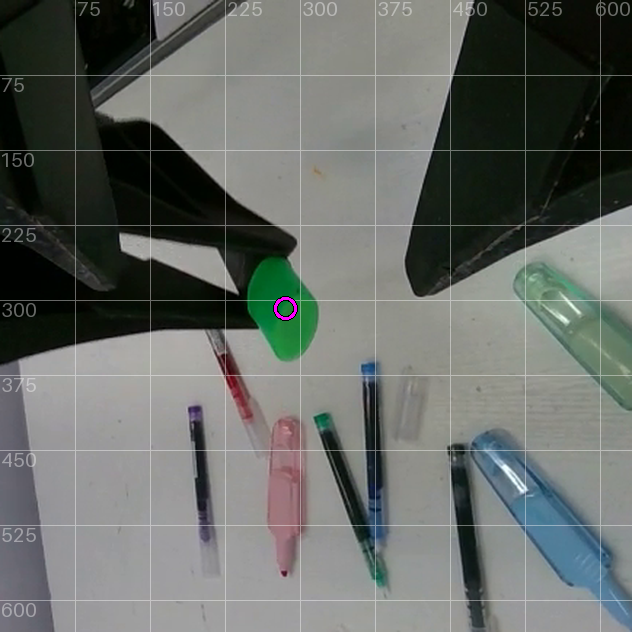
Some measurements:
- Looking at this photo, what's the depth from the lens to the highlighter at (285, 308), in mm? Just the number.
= 191
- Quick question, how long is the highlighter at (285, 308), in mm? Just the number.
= 36
